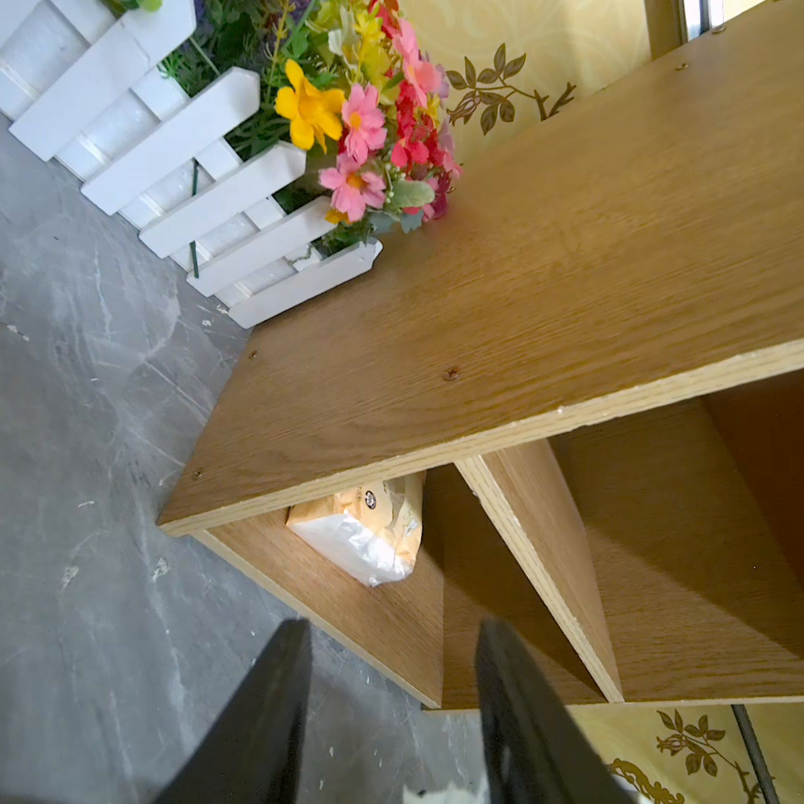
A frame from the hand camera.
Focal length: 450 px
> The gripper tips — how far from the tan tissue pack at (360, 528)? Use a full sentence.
The gap from the gripper tips to the tan tissue pack at (360, 528) is around 18.6 centimeters.
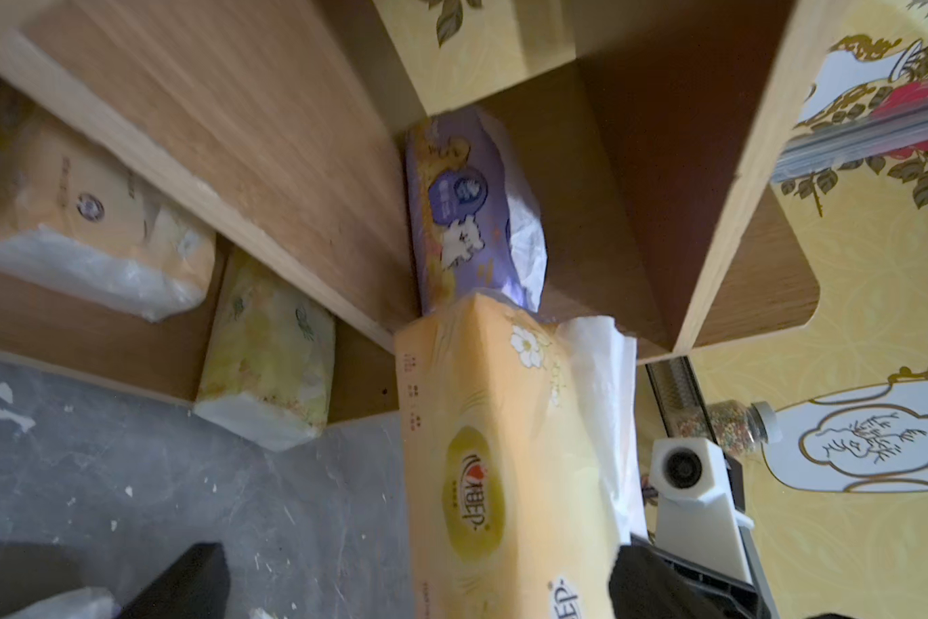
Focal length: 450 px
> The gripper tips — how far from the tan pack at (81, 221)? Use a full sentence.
The gap from the gripper tips to the tan pack at (81, 221) is around 19.5 centimeters.
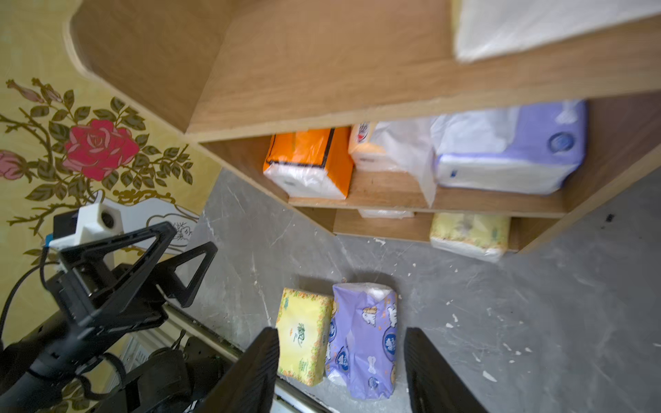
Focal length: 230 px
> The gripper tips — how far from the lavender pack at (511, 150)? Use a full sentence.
The gap from the gripper tips to the lavender pack at (511, 150) is around 18.8 centimeters.
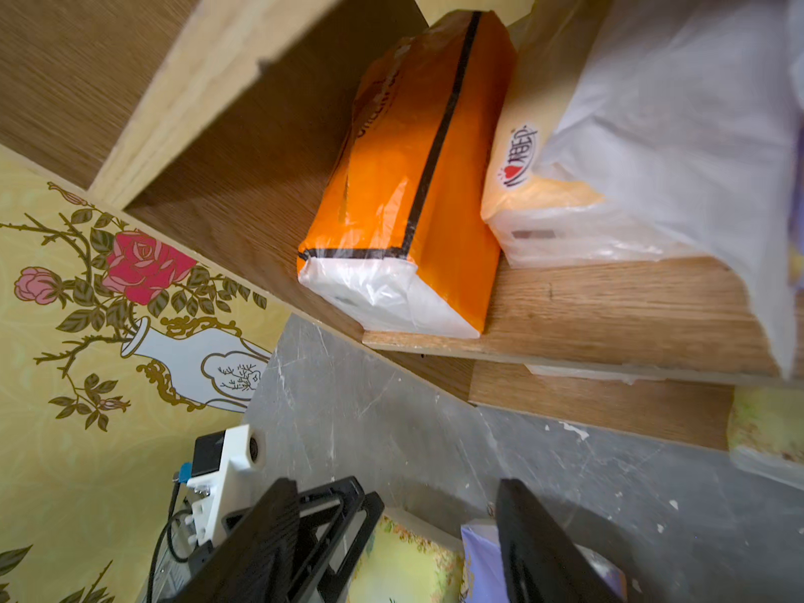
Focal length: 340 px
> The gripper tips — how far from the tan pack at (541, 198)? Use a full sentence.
The gap from the gripper tips to the tan pack at (541, 198) is around 10.9 centimeters.
